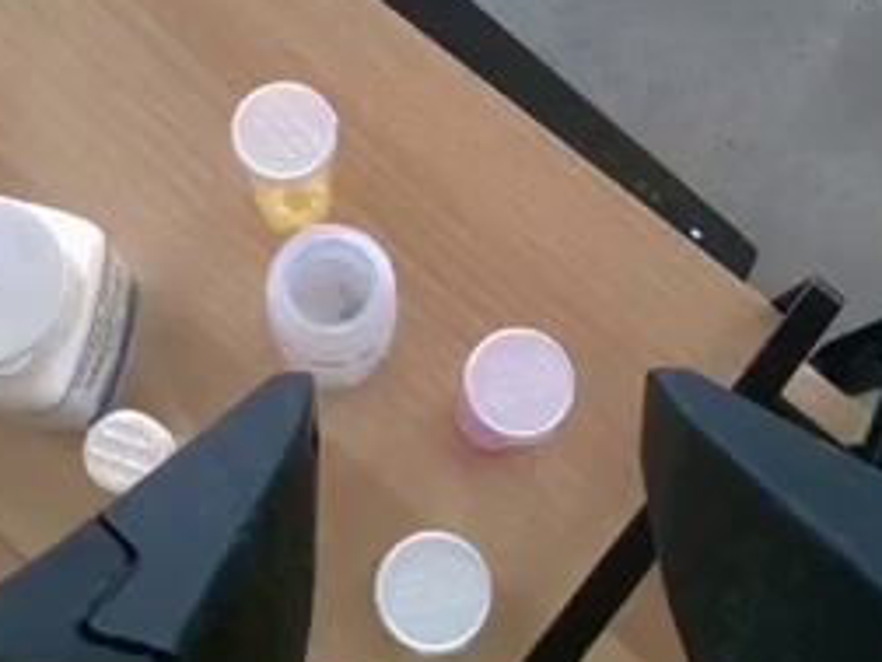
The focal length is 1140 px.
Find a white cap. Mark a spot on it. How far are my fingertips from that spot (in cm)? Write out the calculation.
Where the fingertips would meet: at (502, 415), depth ≈ 10.9 cm
White cap: at (432, 576), depth ≈ 30.0 cm
Forward = object depth − fingertip depth = 30.0 − 10.9 = 19.1 cm
Right of the fingertips ≈ 0.0 cm
Down from the fingertips ≈ 7.5 cm
Total distance = √(forward² + right² + down²) = √(19.1² + 0.0² + 7.5²) = 20.5 cm
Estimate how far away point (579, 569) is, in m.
0.318
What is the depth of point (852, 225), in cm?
142.5
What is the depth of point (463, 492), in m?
0.323
